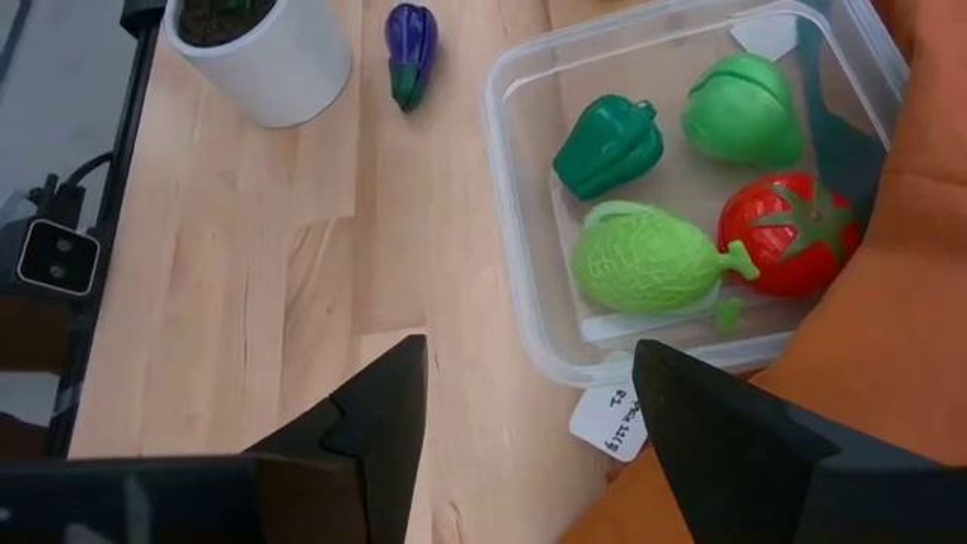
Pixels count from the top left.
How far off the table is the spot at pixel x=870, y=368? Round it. 3 inches
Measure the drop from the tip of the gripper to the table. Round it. 6 inches
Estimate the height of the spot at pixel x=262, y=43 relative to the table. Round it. 3 inches
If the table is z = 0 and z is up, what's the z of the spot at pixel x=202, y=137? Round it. 0 inches
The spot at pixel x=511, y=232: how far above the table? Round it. 3 inches
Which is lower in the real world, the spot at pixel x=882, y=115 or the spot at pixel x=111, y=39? The spot at pixel x=111, y=39
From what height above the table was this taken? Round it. 10 inches
